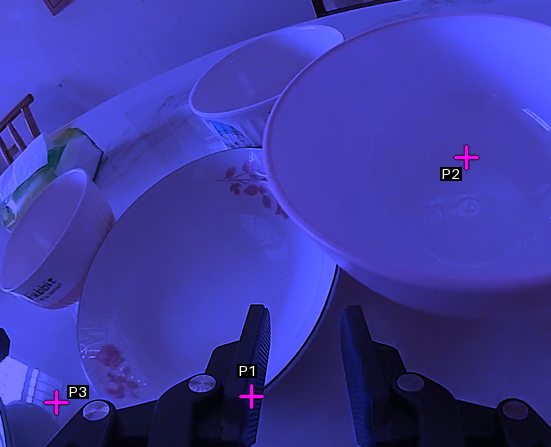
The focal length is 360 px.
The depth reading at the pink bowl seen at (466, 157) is 5.7 in.
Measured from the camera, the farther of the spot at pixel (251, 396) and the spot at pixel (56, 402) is the spot at pixel (56, 402).
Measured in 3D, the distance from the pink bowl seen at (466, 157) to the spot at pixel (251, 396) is 5.4 in.
